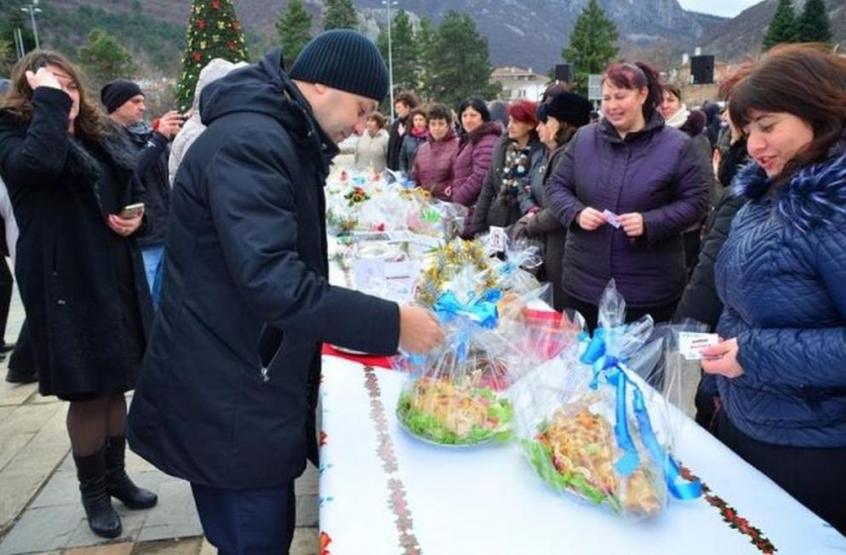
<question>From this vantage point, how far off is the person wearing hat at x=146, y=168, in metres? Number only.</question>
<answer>4.20</answer>
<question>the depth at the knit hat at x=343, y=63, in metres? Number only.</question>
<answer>2.18</answer>
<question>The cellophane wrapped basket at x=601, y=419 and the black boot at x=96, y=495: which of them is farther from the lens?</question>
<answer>black boot</answer>
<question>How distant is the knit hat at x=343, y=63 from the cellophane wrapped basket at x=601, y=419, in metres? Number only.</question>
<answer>0.99</answer>
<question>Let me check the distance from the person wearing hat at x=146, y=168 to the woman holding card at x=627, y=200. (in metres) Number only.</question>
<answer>2.13</answer>
